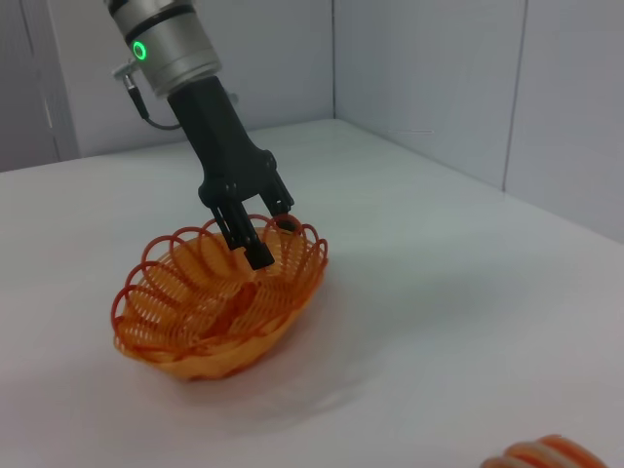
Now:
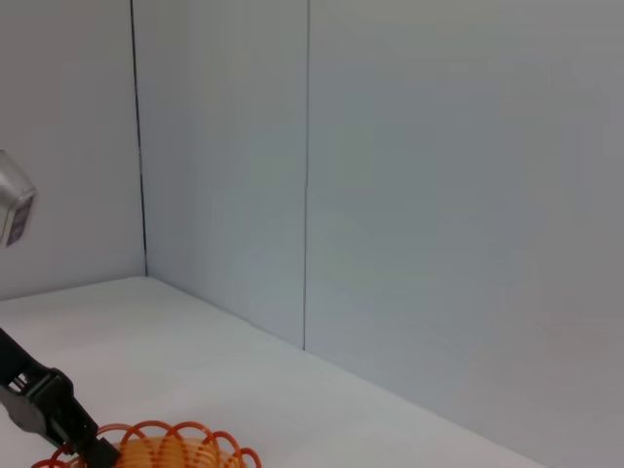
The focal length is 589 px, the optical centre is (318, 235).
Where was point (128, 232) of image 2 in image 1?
[317, 73]
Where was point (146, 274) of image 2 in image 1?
[335, 117]
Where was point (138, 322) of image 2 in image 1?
[334, 159]
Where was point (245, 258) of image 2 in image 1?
[441, 96]
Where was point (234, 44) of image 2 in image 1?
out of view
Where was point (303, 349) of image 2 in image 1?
[502, 190]
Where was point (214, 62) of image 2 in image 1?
out of view
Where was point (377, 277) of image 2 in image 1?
[602, 109]
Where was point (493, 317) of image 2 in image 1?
out of view
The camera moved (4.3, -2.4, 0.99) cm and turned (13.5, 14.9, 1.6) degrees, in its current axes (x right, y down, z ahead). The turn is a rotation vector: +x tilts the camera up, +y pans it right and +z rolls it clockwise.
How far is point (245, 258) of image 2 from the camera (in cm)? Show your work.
Same point in image 1: (441, 96)
Lens distortion: small
With the camera's turn undone = (441, 96) rotated by (-13.5, -14.9, -1.6) degrees = (282, 238)
Shift in x = 282 − 245 = 37 px
Pixels from centre = 282 − 318 = -36 px
Depth = (focal length × move right − pixels from centre × move ahead) / shift = (589 × 4.3 − (-36) × 0.99) / 37 = (2532.7 − (-35.64)) / 37 = 2568.34 / 37 = 69.4 cm
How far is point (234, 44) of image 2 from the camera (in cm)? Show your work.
Same point in image 1: out of view, so can't triangulate
Depth ≈ 65.2 cm
